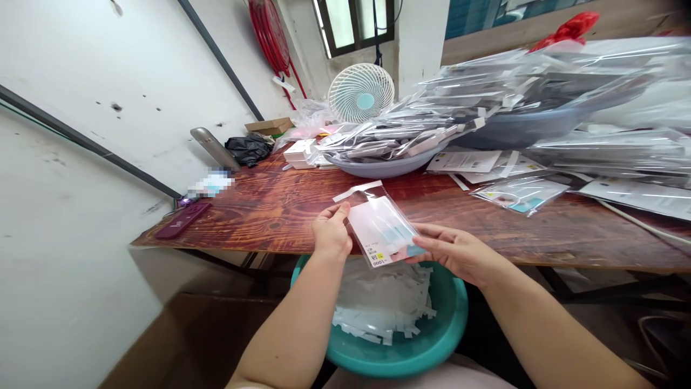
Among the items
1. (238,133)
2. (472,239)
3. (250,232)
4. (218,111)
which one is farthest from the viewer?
(238,133)

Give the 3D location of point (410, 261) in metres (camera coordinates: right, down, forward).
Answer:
(0.108, 0.132, 0.252)

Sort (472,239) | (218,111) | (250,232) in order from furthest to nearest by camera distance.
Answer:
1. (218,111)
2. (250,232)
3. (472,239)

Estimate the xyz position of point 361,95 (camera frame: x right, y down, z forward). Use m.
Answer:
(0.074, -0.400, 0.516)

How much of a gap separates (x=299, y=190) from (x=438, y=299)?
0.479 metres

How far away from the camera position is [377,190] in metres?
0.309

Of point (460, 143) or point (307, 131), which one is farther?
point (307, 131)

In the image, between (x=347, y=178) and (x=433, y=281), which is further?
(x=347, y=178)

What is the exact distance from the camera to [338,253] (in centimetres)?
25.9

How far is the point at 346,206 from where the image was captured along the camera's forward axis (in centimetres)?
31.3

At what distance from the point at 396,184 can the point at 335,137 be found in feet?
0.844

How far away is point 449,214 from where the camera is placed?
34.2 cm

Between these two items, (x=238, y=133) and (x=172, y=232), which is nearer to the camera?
(x=172, y=232)

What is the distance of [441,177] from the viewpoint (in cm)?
44.0

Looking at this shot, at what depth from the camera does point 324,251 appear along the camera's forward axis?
255 mm

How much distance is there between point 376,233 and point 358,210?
0.191 ft

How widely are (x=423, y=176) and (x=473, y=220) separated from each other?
188mm

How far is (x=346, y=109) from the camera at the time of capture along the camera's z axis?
1.812ft

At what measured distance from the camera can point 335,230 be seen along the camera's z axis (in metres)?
0.266

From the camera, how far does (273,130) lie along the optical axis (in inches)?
36.18

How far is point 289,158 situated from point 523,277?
66.3cm

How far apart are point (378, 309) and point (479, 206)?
0.345 metres

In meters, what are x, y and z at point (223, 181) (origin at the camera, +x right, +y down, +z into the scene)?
(-0.490, -0.074, 0.726)
